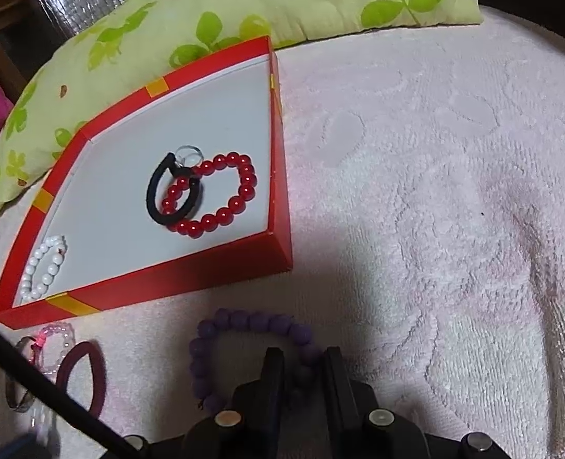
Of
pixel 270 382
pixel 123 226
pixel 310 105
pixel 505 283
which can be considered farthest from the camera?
pixel 310 105

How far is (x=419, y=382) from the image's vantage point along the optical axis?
104mm

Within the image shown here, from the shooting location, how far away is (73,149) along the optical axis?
0.338 meters

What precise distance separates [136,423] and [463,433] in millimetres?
148

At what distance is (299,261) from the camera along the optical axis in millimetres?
153

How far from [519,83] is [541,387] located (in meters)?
0.249

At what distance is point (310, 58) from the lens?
11.88 inches

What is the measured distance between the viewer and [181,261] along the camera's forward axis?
0.138 meters

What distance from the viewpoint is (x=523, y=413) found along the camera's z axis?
81 mm

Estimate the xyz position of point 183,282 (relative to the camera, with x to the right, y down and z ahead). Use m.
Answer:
(-0.049, 0.025, 0.152)

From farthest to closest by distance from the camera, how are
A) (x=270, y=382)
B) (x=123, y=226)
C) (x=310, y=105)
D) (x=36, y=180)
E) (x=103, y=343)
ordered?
(x=36, y=180) > (x=310, y=105) > (x=123, y=226) > (x=103, y=343) > (x=270, y=382)

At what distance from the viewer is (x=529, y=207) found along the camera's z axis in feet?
0.439

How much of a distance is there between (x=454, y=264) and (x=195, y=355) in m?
0.126

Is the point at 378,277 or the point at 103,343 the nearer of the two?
the point at 378,277

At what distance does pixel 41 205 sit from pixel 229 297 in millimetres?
274

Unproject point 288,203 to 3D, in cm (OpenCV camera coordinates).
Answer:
(0.3, -1.4, 17.5)

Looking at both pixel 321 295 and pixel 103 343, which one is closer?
pixel 321 295

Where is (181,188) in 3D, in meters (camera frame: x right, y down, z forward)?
(-0.068, -0.029, 0.208)

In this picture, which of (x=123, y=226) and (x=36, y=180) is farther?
(x=36, y=180)

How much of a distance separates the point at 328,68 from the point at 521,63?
0.651 feet

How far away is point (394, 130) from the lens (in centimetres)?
19.6

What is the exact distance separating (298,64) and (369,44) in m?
0.082

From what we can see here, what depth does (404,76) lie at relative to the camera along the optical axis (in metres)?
0.237
